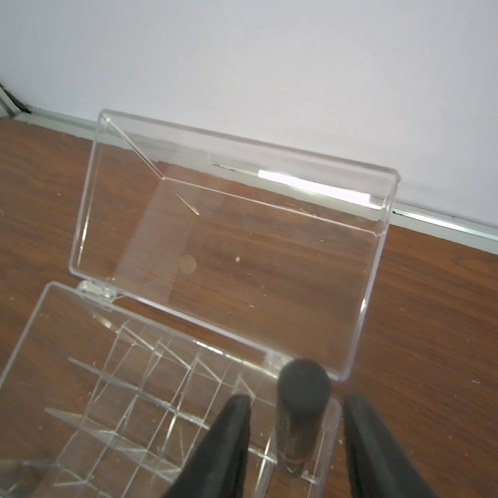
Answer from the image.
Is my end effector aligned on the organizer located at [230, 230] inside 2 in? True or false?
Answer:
false
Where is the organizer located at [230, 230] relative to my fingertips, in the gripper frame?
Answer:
2.5 in left, 1.6 in down, 9.3 in forward
